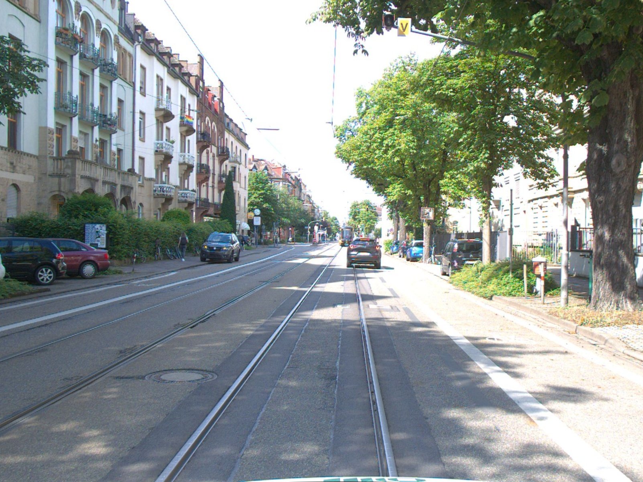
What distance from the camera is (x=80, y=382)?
692cm

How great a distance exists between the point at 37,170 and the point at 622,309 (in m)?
31.6

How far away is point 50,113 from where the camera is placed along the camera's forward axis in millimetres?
35656

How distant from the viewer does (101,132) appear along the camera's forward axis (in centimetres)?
4302

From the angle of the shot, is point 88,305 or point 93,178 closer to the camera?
point 88,305

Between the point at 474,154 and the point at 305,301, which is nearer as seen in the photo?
the point at 305,301

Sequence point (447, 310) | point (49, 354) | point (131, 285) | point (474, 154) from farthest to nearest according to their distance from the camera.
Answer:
1. point (474, 154)
2. point (131, 285)
3. point (447, 310)
4. point (49, 354)

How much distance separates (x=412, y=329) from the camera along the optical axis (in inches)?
441

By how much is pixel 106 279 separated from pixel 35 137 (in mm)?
15350

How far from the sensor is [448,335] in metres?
10.6

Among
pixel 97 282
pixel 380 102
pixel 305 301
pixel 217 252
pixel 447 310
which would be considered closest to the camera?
pixel 447 310

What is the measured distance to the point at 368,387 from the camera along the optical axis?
7.02 metres

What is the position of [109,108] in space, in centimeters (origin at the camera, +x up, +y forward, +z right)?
(862, 4457, -1440)

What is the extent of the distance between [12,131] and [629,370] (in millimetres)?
32597

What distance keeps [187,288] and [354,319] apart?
8541 millimetres

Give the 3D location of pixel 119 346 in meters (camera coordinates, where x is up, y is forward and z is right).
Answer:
(-1.41, 9.14, -2.81)

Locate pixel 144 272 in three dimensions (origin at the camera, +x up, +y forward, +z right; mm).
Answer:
(-1264, 27458, -7442)

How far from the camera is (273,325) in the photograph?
1139 centimetres

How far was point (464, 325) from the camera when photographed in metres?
11.9

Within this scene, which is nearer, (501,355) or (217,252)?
(501,355)

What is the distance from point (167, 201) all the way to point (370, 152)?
69.8ft

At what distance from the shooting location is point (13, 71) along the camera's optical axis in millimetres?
16892

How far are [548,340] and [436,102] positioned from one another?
16.7 metres
